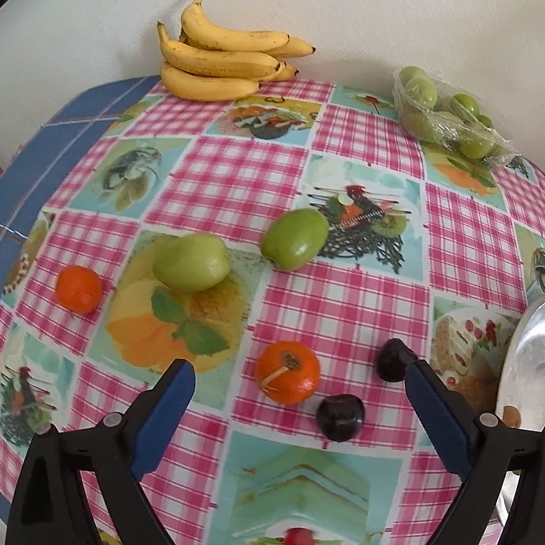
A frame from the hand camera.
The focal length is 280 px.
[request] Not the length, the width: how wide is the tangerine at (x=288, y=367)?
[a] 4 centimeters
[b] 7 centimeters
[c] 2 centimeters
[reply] [a]
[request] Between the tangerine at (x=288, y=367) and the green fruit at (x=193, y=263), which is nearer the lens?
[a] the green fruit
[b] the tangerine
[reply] [b]
